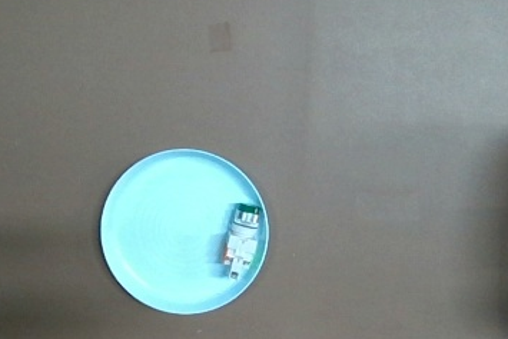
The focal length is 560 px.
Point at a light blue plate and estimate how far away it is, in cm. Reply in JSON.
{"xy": [168, 210], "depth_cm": 62.3}
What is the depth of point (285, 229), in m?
0.62
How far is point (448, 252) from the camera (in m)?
0.62
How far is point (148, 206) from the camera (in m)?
0.62
